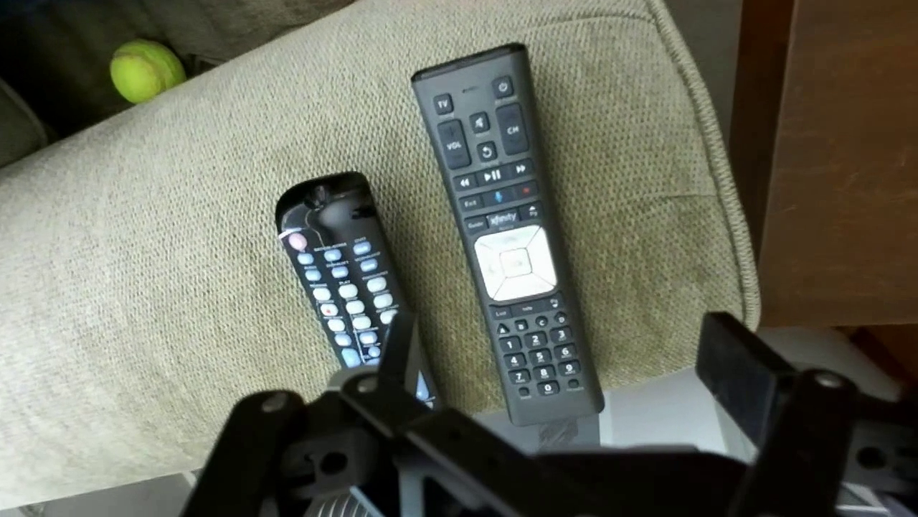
**Quick check: width of the black remote at column 476, row 99? Give it in cm. Tell me briefly.**
Close to 4.5 cm.

**Length of the black remote at column 476, row 99 (longest side)? Give it in cm. Tell me briefly.**
Approximately 18.3 cm.

**need distance the black remote at column 476, row 99 to the tennis ball at column 148, row 70
Give it in cm. Tell me briefly.**
Somewhere around 42.0 cm.

**Who's closer to the camera, the tennis ball or the black remote at column 476, row 99? Tell me briefly.**
The black remote is in front.

